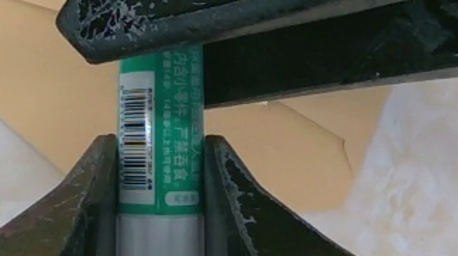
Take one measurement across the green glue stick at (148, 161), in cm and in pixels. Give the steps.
Physical size ≈ 1.7 cm
Endpoints: (119, 161), (200, 161)
Apparent size = 200 - 119 = 81 px
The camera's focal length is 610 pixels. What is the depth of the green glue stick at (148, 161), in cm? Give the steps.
Depth = focal length * physical size / apparent size = 610 * 1.7 / 81 = 12.8 cm
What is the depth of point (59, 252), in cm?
8.0
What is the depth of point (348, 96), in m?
0.32
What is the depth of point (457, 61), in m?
0.13
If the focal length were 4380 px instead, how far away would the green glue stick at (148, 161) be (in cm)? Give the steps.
Depth = focal length * physical size / apparent size = 4380 * 1.7 / 81 = 91.9 cm
